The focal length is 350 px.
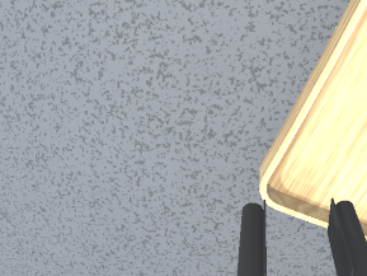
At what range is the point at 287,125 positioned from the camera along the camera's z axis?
229 millimetres

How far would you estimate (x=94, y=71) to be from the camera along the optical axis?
254mm

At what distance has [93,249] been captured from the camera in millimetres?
336

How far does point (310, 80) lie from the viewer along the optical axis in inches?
8.53

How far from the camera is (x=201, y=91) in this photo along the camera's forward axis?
24.3 cm

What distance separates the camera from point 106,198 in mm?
303

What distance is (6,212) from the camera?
345mm
